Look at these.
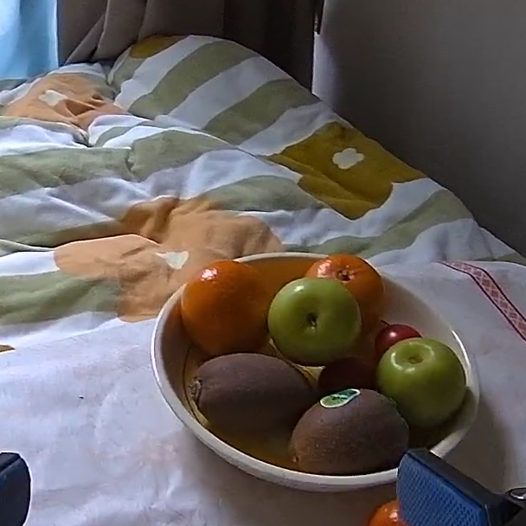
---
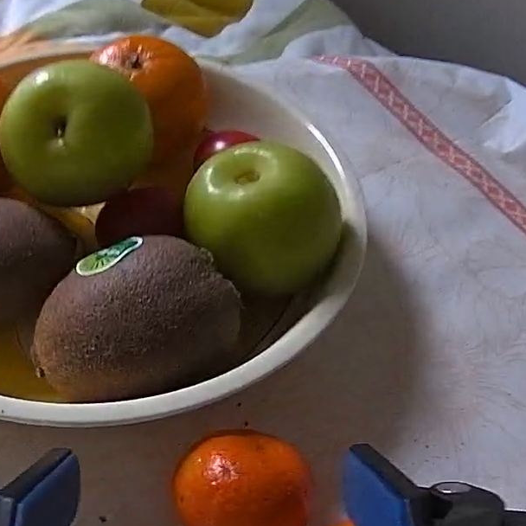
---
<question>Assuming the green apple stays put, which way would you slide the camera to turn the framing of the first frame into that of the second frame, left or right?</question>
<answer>right</answer>
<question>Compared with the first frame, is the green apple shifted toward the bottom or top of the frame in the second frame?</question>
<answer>top</answer>
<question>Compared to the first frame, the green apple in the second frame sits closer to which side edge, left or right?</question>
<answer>left</answer>
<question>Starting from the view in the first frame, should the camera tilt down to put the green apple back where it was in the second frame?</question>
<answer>yes</answer>
